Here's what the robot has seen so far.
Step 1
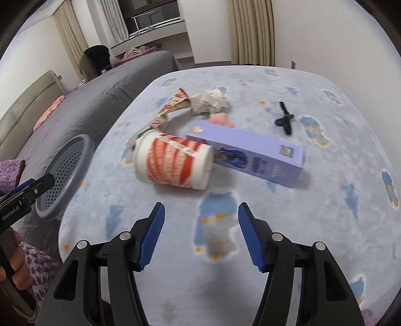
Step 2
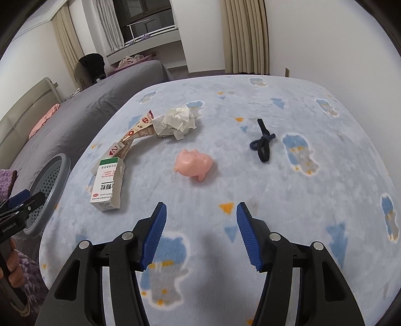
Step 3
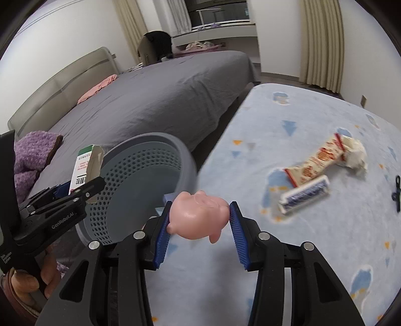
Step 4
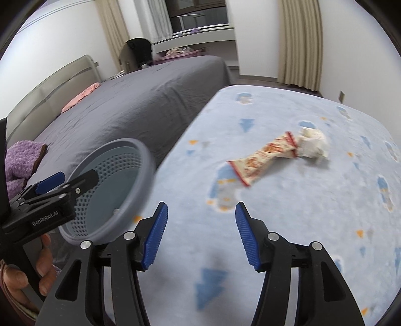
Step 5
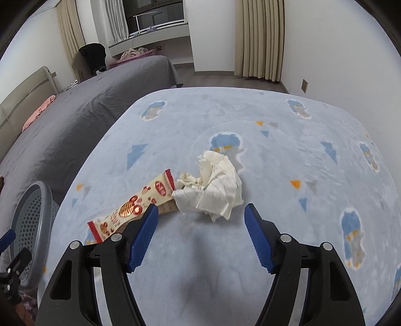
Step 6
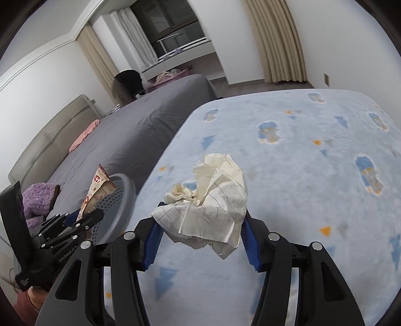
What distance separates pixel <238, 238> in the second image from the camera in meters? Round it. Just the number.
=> 0.14
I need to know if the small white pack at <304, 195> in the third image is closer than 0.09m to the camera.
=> No.
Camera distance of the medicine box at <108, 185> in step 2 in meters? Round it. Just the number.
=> 0.19
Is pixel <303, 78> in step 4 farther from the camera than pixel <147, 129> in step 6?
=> Yes.
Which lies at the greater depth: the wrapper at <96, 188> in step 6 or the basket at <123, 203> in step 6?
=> basket
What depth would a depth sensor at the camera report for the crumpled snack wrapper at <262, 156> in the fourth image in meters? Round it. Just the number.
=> 0.21
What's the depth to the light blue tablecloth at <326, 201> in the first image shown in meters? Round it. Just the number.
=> 0.15
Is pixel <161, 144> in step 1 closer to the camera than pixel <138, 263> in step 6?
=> No.
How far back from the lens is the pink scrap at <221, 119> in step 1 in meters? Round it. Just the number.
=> 0.22
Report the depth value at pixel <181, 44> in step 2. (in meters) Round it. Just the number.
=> 1.83
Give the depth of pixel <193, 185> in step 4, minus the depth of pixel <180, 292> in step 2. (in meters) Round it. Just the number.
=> 0.12
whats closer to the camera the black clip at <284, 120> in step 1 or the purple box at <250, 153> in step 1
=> purple box
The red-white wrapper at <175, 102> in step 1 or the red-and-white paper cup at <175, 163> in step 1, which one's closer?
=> red-and-white paper cup
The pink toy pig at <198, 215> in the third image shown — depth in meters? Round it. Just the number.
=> 0.09
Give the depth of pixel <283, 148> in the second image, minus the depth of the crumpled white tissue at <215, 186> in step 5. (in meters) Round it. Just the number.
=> 0.07
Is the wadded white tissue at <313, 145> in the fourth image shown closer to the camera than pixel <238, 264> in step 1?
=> No.
